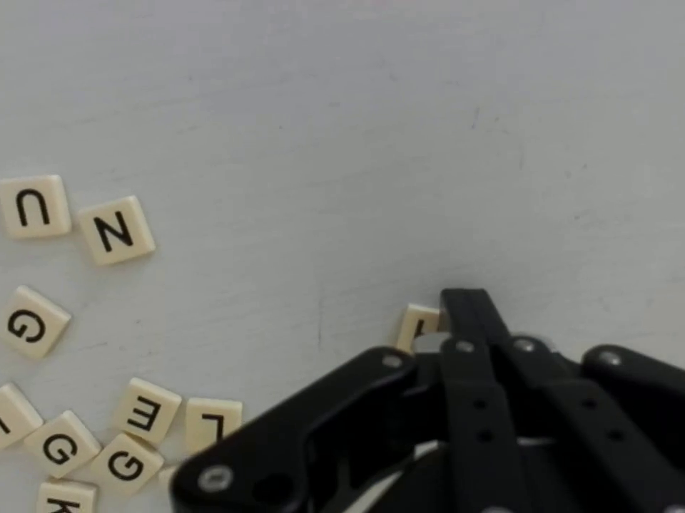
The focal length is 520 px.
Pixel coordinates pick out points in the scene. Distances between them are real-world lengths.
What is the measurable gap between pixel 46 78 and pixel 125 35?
0.028 meters

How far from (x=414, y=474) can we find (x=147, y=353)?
124 millimetres

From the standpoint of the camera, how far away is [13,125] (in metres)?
0.169

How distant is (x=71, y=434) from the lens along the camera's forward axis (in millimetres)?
188

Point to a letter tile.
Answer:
(419, 326)

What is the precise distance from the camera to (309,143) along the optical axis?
16.7cm

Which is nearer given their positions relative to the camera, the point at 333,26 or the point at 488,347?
the point at 488,347

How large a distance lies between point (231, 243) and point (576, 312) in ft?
0.393

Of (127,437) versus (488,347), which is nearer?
(488,347)

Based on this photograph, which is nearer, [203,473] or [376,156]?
[203,473]

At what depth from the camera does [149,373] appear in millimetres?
185

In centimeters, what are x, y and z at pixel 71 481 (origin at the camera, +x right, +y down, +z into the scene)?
(-9.7, 8.1, 19.5)

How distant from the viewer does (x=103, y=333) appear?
0.183m

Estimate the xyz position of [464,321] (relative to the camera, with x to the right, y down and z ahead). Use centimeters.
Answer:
(3.3, 1.8, 14.2)

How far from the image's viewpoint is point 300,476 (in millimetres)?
88

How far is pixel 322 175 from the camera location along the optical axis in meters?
0.169

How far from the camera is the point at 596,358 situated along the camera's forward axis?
118mm

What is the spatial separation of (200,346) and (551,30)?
153 mm
